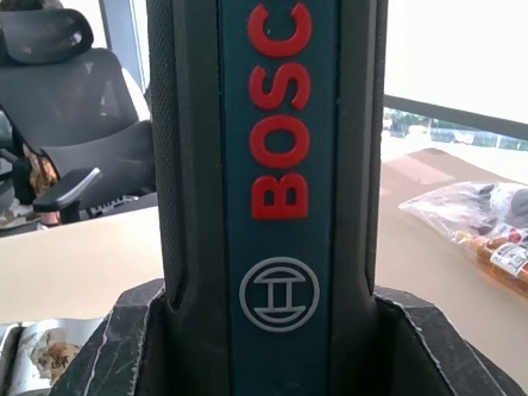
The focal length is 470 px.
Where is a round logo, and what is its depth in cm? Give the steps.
Pixel: (281, 287)
Endpoints: (239, 294), (319, 294)
Apparent span = 319 - 239 = 80 px
Real span ≈ 1.2 cm
Depth = focal length × real span / apparent span = 470 × 1.2 / 80 = 7.0 cm
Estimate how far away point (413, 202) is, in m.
0.618
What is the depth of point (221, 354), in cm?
7.1
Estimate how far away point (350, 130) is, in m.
0.063
